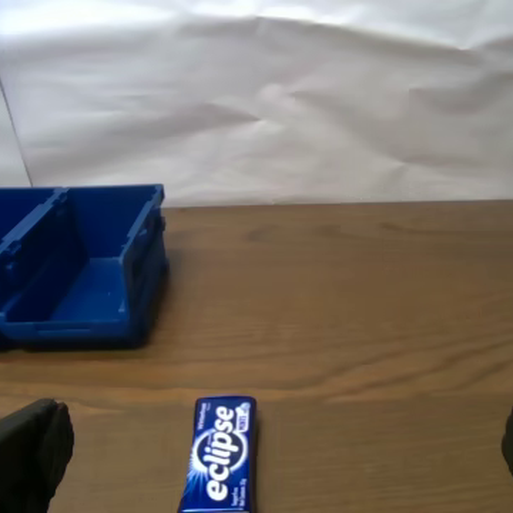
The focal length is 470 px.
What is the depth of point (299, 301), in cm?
43.2
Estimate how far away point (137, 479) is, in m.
0.272
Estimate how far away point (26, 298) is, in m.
0.366
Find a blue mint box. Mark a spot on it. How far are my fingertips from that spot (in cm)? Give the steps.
Where the fingertips would meet: pixel (293, 404), depth ≈ 9.9 cm
Blue mint box: pixel (220, 469), depth ≈ 25.2 cm
Forward = object depth - fingertip depth = 25.2 - 9.9 = 15.3 cm
Right of the fingertips ≈ -3.9 cm
Down from the fingertips ≈ 8.3 cm
Straight-line distance = √(forward² + right² + down²) = √(15.3² + (-3.9)² + 8.3²) = 17.8 cm
